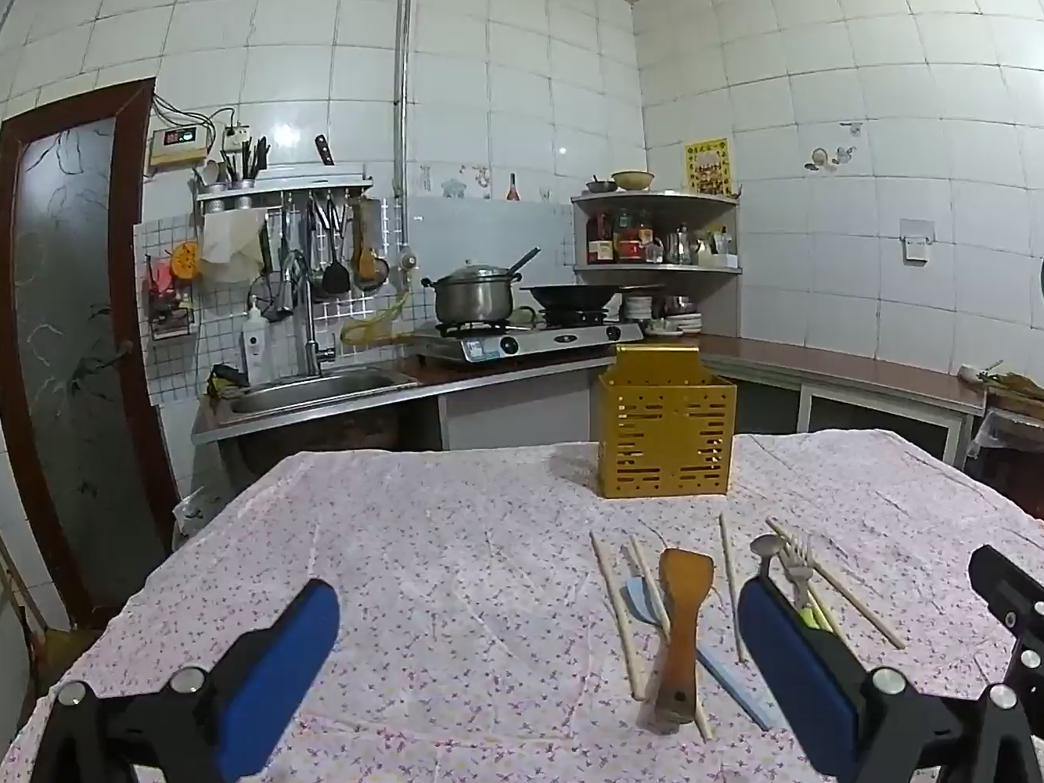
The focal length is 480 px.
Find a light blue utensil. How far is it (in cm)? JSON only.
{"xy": [723, 672], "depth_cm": 26.6}
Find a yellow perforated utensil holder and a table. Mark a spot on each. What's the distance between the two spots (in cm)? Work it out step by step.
Yellow perforated utensil holder: at (664, 433), depth ~ 51.5 cm
Table: at (418, 551), depth ~ 43.4 cm
Difference in the image plane ~ 27.4 cm
Depth difference = 51.5 - 43.4 = 8.1 cm
Straight-line distance = sqrt(difference in the image plane**2 + depth difference**2) = sqrt(27.4**2 + 8.1**2) = 28.6 cm
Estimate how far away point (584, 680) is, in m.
0.28
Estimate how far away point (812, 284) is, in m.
1.65
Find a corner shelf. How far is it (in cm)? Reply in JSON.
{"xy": [657, 234], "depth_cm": 203.2}
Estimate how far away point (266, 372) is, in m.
1.35
